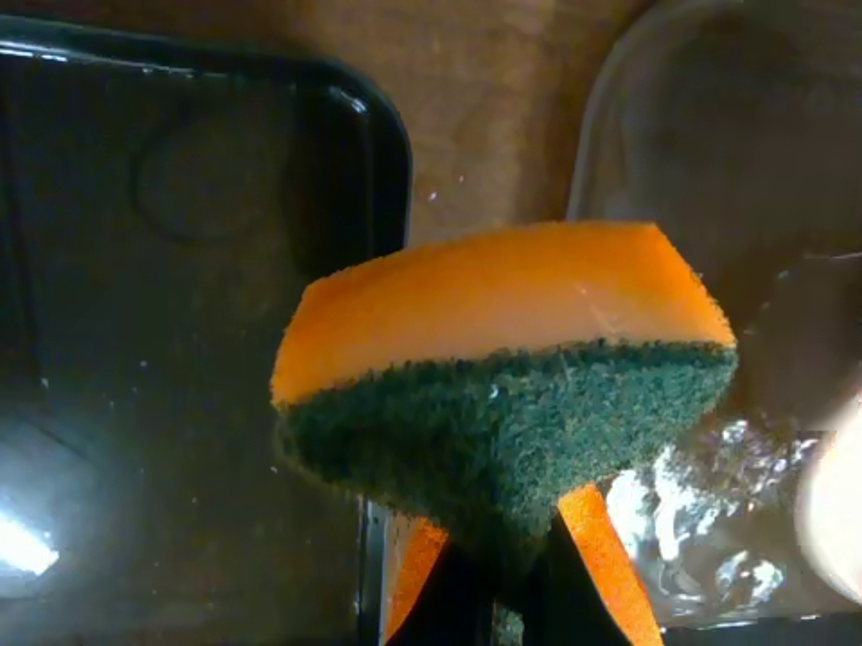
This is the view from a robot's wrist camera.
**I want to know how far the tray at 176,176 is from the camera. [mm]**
178

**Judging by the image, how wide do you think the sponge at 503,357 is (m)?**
0.051

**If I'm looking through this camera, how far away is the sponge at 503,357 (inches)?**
2.6

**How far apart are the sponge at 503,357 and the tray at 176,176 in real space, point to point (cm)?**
16.1

